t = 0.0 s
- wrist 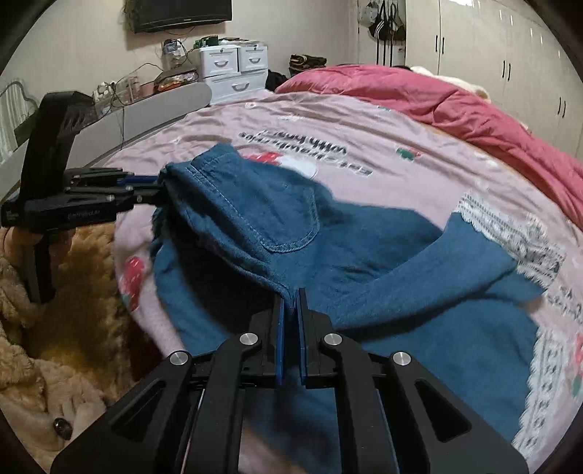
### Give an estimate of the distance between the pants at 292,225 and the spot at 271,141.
That's roughly 0.286 m.

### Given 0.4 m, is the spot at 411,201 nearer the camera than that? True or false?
True

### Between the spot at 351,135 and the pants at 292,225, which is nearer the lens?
The pants at 292,225, I think.

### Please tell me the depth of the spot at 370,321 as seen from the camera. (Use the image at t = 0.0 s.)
I'd estimate 0.118 m.

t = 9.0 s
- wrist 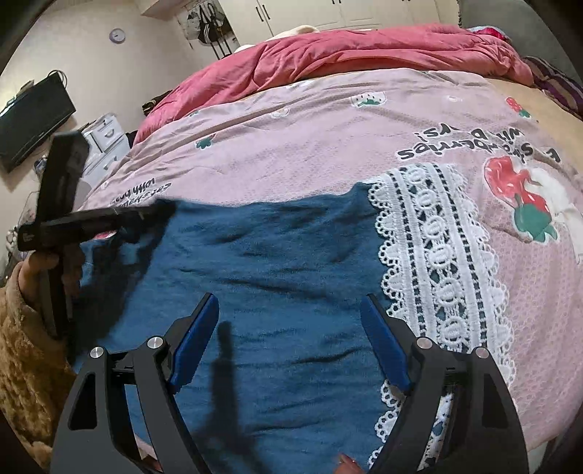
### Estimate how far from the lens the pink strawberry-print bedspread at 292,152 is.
The pink strawberry-print bedspread at 292,152 sits about 0.255 m away.

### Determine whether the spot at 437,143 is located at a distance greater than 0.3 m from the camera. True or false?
False

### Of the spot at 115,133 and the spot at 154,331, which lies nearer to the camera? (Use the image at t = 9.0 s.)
The spot at 154,331 is closer.

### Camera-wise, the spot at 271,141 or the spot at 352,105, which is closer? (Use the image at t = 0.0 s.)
It's the spot at 271,141.

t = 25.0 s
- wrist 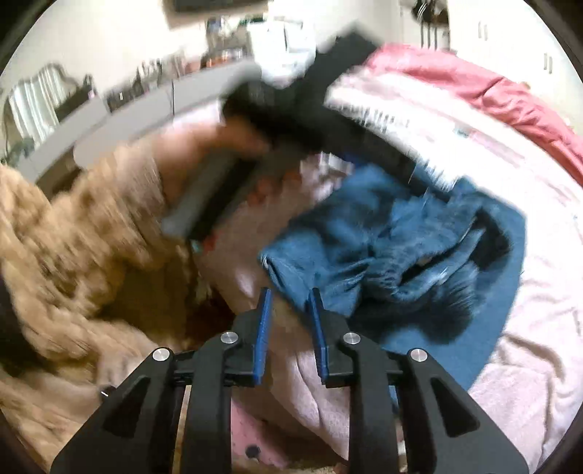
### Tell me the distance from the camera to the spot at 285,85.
I'd estimate 0.096 m.

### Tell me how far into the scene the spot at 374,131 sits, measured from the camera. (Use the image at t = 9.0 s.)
About 0.229 m from the camera.

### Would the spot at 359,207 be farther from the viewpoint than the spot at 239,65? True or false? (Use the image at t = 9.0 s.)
False

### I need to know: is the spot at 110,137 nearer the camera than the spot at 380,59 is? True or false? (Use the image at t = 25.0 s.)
False

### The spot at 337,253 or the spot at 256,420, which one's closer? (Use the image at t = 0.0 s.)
Pretty sure it's the spot at 256,420.

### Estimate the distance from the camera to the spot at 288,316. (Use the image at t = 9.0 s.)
Roughly 0.117 m from the viewpoint.

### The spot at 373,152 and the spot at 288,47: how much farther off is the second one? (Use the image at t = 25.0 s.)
The spot at 288,47 is 0.967 m farther back.

